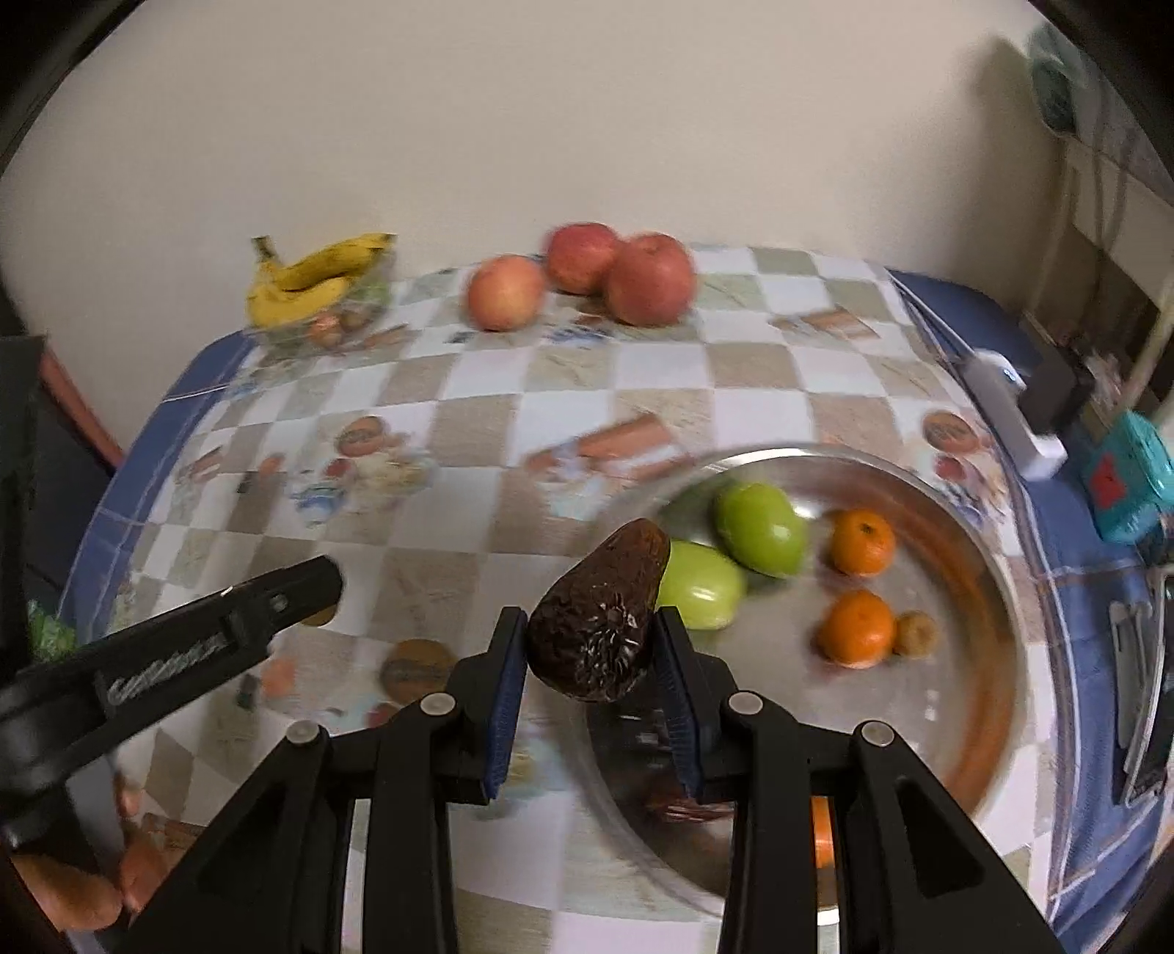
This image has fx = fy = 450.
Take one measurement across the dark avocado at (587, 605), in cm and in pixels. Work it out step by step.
Physical span: about 2.8 cm
Edge pixels: (543, 597), (649, 616)
Span in pixels = sqrt((649 - 543)^2 + (616 - 597)^2) = 108 px
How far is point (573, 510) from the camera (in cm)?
25.7
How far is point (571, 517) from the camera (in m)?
0.255
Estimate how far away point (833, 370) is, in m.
0.280
